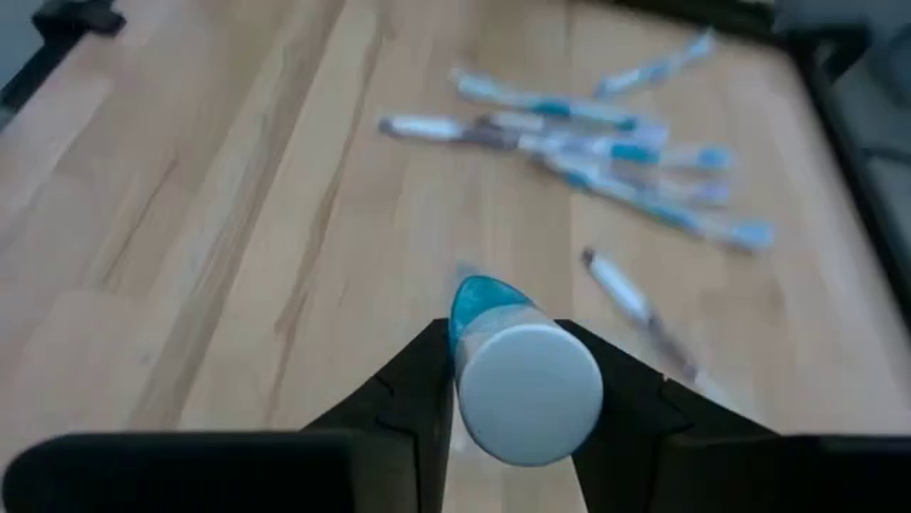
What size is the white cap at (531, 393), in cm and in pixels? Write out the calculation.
Real size ≈ 2.3 cm
Opposite edges: (480, 445), (581, 344)
Size in pixels = √((581 − 480)² + (445 − 344)²) = 143 px
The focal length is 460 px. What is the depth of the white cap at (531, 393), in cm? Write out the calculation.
Depth = focal length × real size ÷ size in pixels = 460 × 2.3 ÷ 143 = 7.4 cm
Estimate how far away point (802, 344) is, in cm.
36.1
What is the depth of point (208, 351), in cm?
27.2
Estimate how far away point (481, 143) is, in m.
0.397
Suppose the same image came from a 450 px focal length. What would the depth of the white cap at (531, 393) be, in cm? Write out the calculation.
Depth = focal length × real size ÷ size in pixels = 450 × 2.3 ÷ 143 = 7.2 cm
